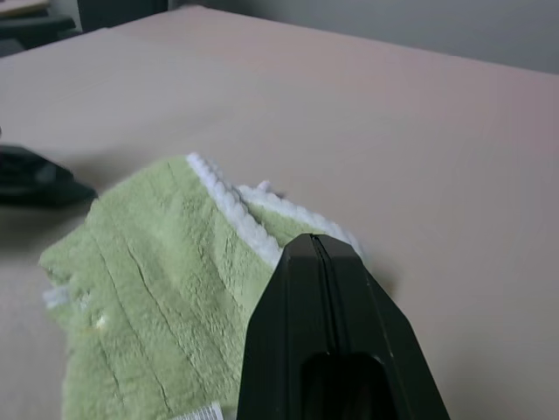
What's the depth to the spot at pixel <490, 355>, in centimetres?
15.1 centimetres.

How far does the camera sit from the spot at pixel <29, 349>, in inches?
6.4 inches.

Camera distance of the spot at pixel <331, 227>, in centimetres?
17.4 centimetres.

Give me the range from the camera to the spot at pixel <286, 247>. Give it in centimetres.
8.1 centimetres.

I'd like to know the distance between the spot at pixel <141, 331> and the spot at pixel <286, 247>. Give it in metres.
0.094 metres.

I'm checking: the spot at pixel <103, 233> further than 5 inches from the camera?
Yep.

